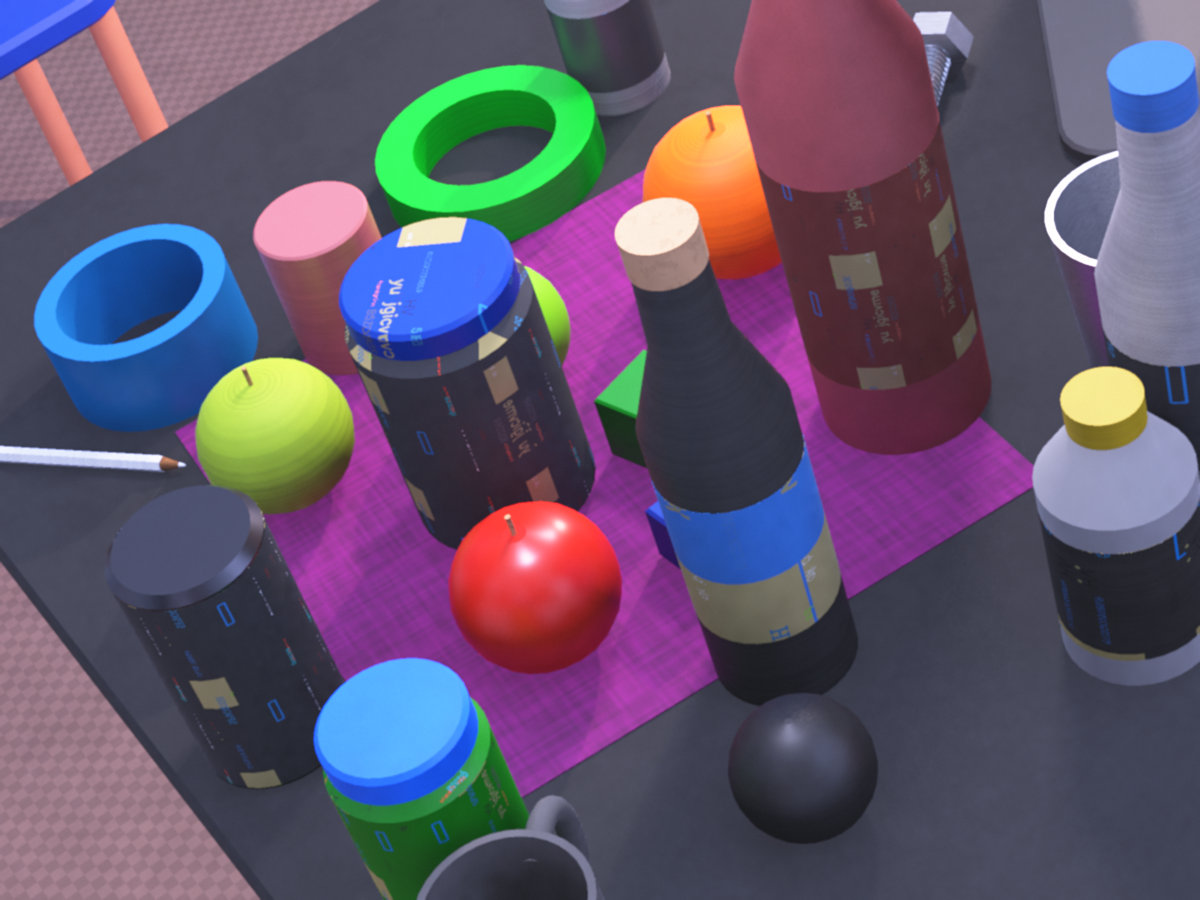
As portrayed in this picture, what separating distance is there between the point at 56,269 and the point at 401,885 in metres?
0.547

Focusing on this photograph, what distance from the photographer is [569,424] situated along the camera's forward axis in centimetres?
113.5

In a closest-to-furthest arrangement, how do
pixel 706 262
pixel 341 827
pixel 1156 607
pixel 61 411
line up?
pixel 706 262 → pixel 1156 607 → pixel 341 827 → pixel 61 411

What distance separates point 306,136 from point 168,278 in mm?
140

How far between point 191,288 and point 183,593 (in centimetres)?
34.4

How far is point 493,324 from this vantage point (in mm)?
1074

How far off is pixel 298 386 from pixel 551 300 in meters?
0.122

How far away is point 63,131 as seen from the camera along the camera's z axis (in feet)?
9.220

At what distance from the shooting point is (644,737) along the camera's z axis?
1062 mm

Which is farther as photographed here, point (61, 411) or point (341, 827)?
point (61, 411)

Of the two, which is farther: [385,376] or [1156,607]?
[385,376]

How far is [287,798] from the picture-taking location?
108.7 cm

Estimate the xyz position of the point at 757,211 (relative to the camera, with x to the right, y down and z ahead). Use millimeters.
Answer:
(72, -108, 1194)

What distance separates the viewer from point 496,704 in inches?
43.06

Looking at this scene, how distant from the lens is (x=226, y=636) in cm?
102.5

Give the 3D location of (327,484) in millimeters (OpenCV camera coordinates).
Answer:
(-123, 16, 1184)

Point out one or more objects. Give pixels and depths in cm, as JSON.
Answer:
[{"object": "jar", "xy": [413, 771], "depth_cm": 91.2}, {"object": "bottle", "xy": [732, 473], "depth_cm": 96.2}]

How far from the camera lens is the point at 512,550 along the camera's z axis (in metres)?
1.061
